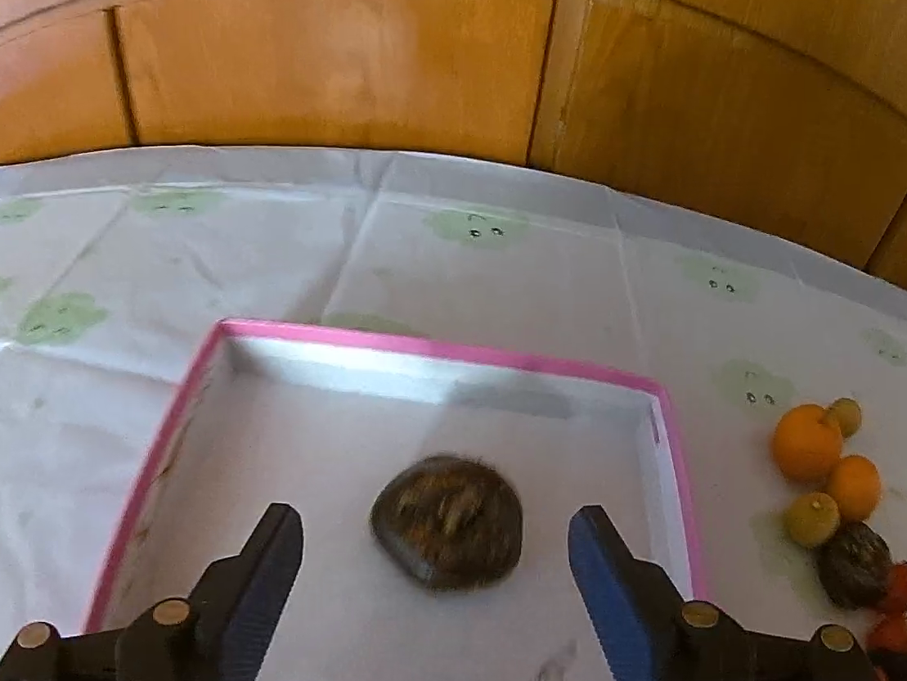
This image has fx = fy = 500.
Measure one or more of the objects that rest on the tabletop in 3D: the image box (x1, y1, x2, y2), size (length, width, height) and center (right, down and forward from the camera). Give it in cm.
dark green round vegetable: [370, 455, 523, 590], [4.6, 4.0, 2.8], [-0.1, 6.3, 15.6] cm

